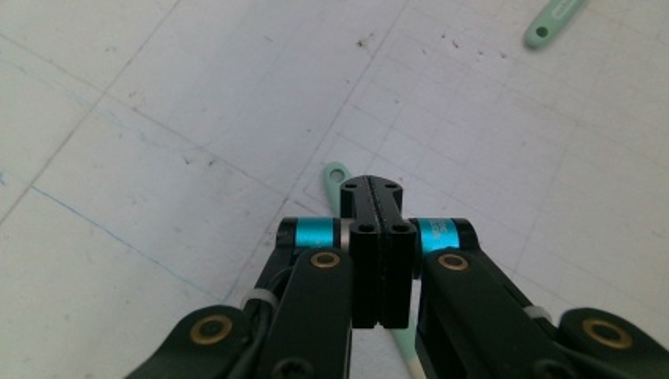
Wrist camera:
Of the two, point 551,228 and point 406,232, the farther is point 551,228.
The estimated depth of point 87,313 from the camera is 173 mm.
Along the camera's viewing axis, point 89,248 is 180 mm out.
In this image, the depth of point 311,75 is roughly 205 mm.
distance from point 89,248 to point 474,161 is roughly 215 mm
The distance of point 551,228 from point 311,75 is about 162 mm.
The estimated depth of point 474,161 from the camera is 195 mm.
